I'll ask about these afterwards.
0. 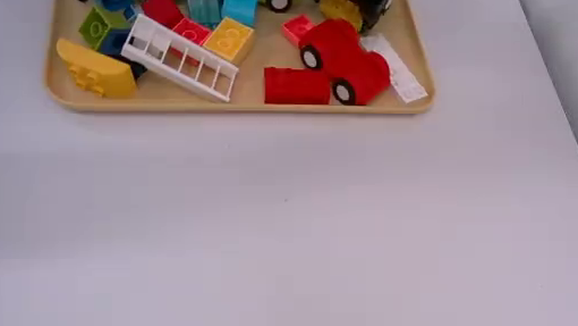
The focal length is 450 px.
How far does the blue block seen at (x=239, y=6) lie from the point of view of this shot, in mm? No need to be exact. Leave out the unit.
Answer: 451
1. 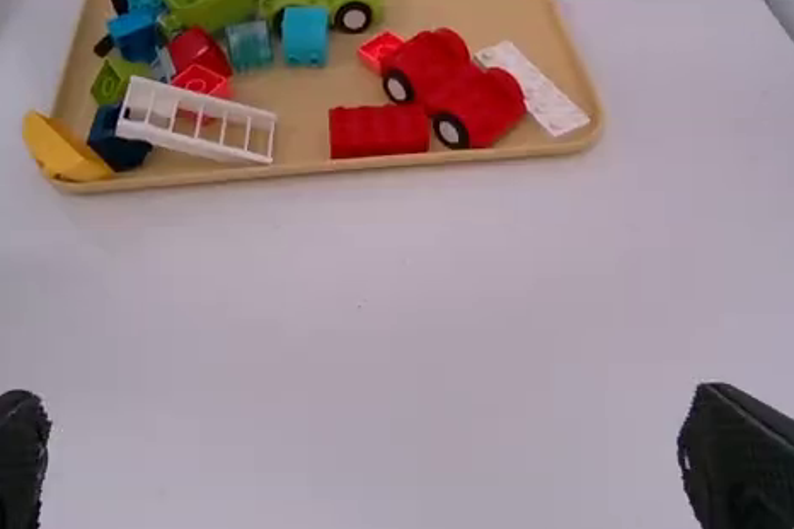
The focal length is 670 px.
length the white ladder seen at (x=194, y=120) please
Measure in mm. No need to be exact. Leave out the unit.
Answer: 98
